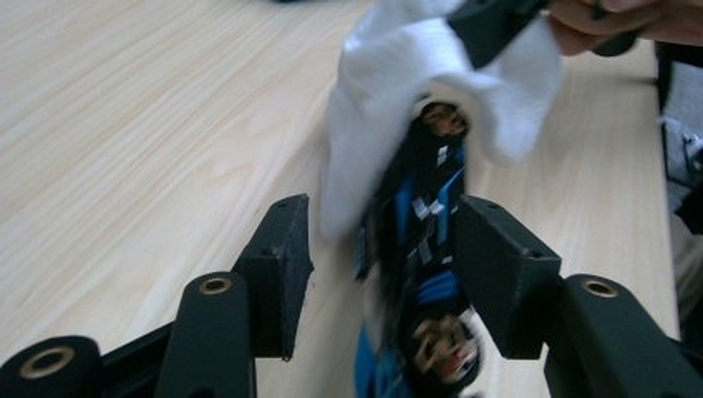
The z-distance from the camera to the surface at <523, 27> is 11.7 centimeters.
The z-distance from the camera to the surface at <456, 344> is 9.0 centimeters.
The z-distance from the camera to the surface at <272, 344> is 6.8 centimeters.
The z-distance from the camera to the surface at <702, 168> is 107.4 centimeters.
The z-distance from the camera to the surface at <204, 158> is 20.5 centimeters.
